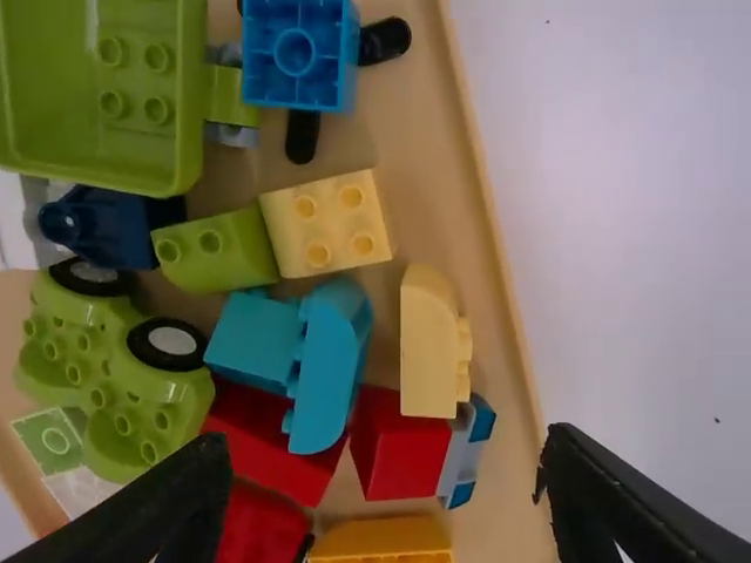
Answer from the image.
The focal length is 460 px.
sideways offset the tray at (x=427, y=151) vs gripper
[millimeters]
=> 15 millimeters to the right
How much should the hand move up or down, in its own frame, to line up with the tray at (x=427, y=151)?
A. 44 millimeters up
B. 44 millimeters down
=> A.
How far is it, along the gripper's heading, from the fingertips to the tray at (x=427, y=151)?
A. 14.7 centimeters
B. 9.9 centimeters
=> B.
